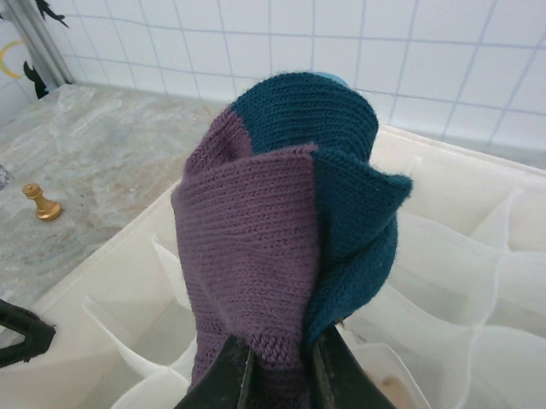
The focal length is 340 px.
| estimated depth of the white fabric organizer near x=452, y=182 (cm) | 30 |
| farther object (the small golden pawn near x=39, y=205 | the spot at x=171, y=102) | spot at x=171, y=102 |
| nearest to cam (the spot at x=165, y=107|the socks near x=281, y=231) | socks near x=281, y=231 |
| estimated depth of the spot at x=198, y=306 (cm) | 10 |
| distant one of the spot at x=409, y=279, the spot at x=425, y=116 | spot at x=425, y=116 |
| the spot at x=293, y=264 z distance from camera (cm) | 8 |
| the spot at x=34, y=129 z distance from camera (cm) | 56 |
